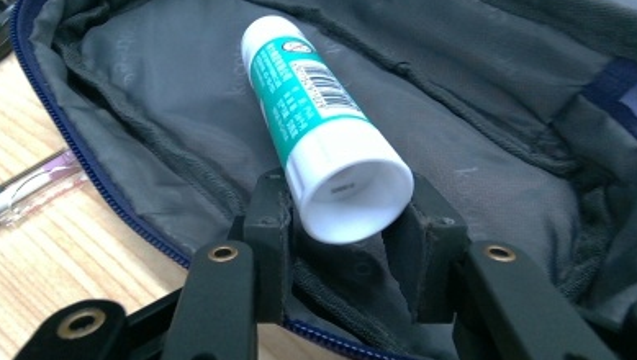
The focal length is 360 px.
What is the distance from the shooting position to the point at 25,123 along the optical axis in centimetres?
15.0

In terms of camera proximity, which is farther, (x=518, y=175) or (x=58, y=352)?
(x=518, y=175)

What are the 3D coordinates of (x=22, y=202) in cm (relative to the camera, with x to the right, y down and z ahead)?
(-11.4, 0.9, 13.3)

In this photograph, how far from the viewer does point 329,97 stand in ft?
0.30

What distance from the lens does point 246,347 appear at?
49 mm

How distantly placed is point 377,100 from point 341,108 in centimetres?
6.3

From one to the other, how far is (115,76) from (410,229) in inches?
5.03

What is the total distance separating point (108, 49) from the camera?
0.468 feet

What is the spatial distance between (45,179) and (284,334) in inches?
4.43

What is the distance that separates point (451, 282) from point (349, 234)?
0.02m

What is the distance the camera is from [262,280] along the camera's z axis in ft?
0.24

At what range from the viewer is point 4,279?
0.12 m

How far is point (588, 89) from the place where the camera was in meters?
0.11

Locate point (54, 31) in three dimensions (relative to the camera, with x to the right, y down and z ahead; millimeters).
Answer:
(-100, -56, 130)

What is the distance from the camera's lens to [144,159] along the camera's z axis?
12.1 cm

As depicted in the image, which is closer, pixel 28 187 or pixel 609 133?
pixel 609 133

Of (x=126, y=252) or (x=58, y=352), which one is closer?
(x=58, y=352)
